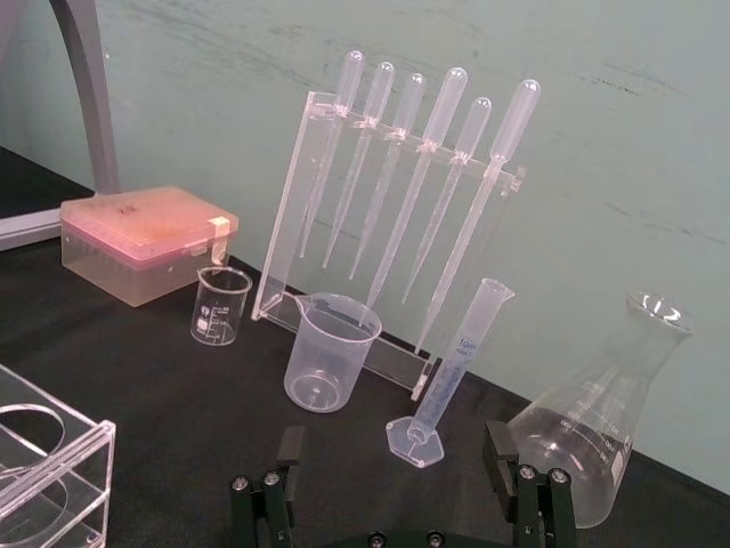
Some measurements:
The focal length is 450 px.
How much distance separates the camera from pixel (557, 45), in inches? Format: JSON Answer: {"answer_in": 20.5}
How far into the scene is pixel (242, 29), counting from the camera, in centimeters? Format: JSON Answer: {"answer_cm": 64.5}
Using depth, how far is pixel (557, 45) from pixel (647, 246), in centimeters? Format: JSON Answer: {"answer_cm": 26.6}
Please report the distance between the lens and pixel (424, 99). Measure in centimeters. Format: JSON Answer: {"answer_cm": 59.4}
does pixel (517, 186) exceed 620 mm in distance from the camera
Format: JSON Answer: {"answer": false}
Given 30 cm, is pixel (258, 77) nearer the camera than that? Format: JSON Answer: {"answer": false}
